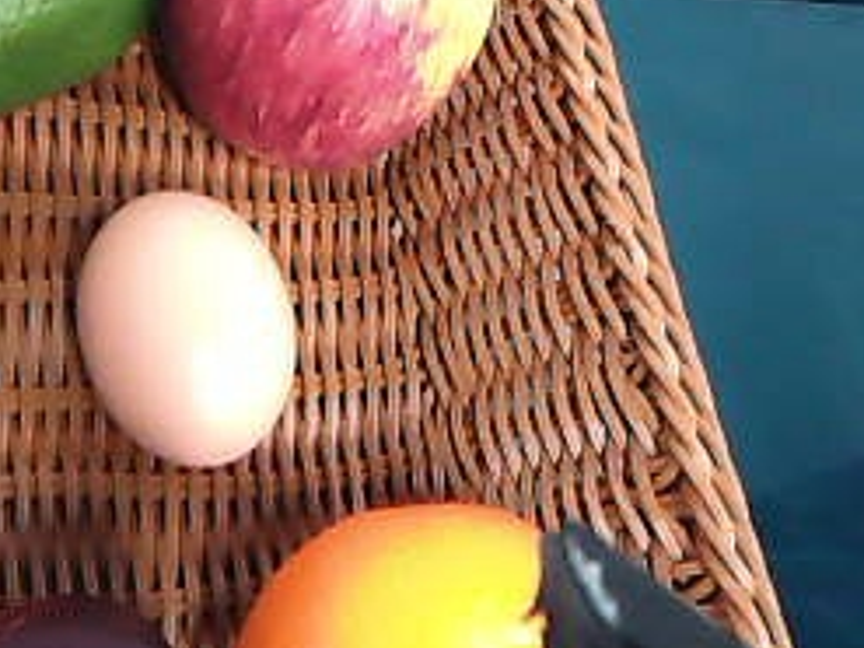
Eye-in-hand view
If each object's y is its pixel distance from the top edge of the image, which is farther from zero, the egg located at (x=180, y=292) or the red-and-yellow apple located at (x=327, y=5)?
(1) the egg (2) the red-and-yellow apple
(1)
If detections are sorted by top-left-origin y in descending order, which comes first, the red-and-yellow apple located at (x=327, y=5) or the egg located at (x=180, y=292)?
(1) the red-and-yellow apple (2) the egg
(2)
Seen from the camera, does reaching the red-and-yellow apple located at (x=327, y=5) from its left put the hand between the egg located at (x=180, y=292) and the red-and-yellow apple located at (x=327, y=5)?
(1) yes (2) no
(1)
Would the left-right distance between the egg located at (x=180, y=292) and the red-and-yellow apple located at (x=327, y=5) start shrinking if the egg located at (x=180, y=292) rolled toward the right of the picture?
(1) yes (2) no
(1)
